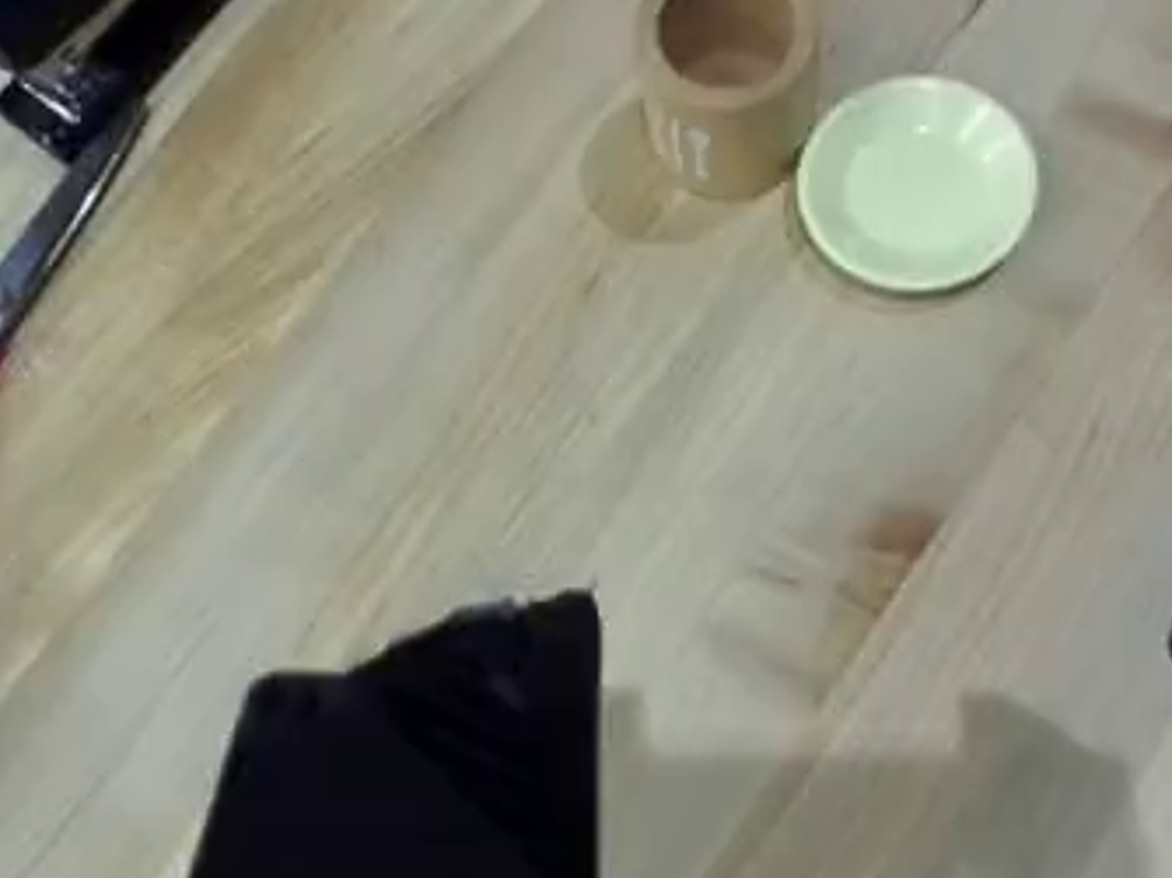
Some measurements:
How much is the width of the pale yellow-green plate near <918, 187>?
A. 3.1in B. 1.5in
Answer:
A.
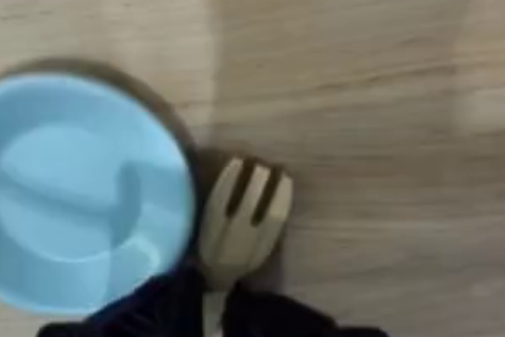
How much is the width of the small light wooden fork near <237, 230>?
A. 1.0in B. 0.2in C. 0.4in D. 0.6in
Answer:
A.
